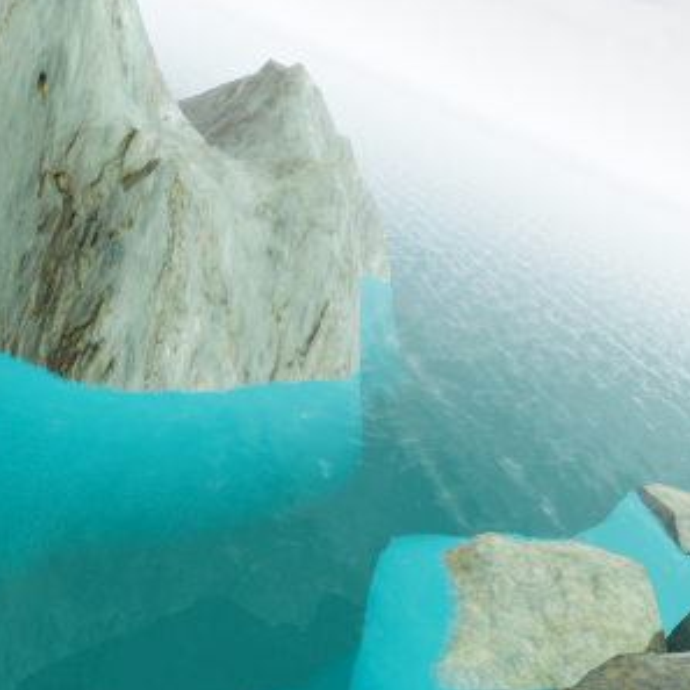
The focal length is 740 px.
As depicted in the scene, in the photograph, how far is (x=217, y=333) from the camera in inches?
880

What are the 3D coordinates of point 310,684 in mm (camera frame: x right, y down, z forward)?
(-974, 9020, 19248)

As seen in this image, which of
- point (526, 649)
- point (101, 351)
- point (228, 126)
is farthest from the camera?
point (228, 126)

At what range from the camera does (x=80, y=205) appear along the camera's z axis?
768 inches

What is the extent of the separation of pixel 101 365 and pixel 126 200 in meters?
4.50

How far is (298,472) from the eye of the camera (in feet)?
86.6

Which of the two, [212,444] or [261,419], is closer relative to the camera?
[212,444]

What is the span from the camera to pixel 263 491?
82.0 feet

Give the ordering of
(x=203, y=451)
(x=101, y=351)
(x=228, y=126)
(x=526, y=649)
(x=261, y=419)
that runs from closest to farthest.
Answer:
(x=526, y=649), (x=101, y=351), (x=203, y=451), (x=261, y=419), (x=228, y=126)

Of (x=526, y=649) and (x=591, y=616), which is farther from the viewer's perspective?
(x=591, y=616)

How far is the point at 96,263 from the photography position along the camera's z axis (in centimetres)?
1977

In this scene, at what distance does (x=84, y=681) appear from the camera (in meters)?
20.2

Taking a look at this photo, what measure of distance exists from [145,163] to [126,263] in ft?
9.06

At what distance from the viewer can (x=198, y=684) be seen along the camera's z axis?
21.6 m

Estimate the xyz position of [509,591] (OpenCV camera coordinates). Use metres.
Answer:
(4.09, 6.23, 18.65)

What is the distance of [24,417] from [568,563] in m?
15.2

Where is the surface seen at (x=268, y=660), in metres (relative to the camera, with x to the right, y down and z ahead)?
(-2.57, 10.38, 23.73)

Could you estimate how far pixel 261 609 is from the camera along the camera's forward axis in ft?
79.8

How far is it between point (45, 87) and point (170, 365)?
26.2 feet

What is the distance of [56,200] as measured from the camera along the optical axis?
19.5m

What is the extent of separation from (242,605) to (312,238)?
1232 cm

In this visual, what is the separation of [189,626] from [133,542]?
3333 millimetres

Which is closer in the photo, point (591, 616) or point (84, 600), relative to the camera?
point (591, 616)
